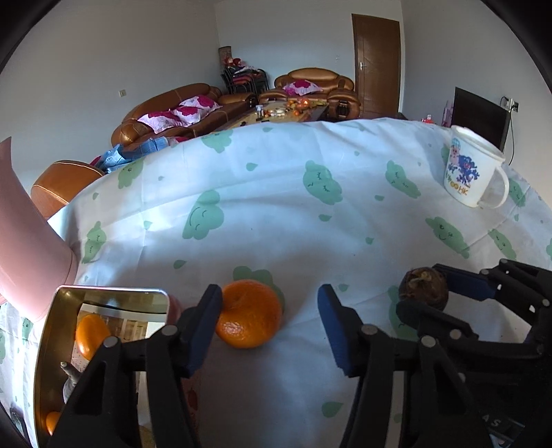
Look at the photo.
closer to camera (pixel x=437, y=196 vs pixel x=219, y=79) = pixel x=437, y=196
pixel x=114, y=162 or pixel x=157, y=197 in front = pixel x=157, y=197
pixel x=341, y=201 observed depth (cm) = 22.7
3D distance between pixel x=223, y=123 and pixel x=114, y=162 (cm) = 170.1
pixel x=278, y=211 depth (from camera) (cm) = 21.9
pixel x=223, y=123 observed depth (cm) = 227.5
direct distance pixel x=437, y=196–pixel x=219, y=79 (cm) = 442.7
